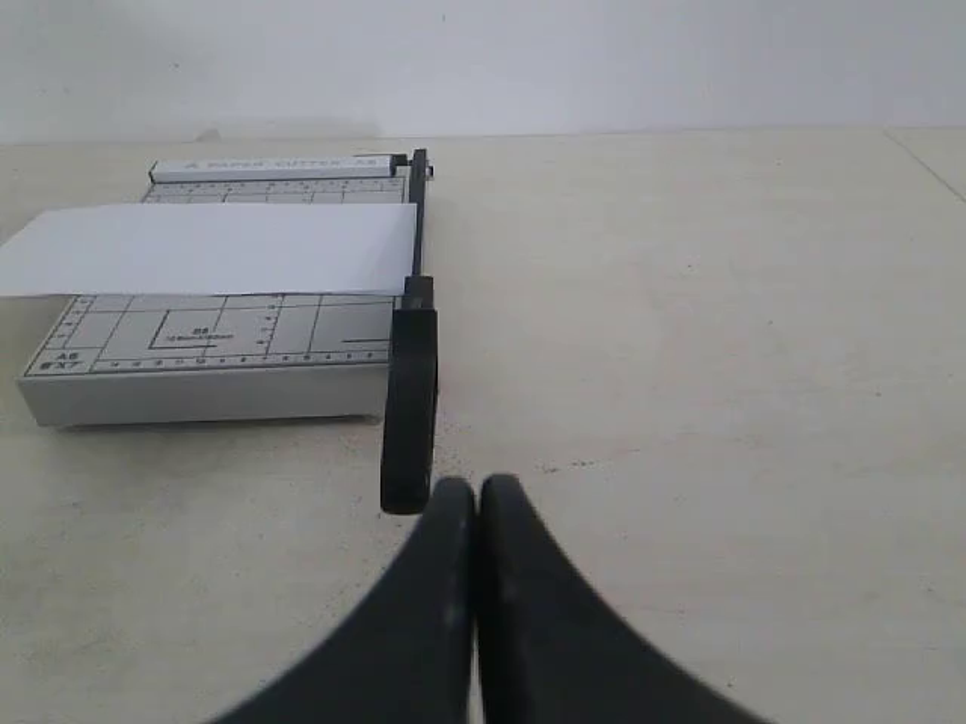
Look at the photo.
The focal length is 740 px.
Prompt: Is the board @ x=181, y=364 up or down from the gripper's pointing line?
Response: down

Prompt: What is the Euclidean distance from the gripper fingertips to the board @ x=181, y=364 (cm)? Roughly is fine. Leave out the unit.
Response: 27

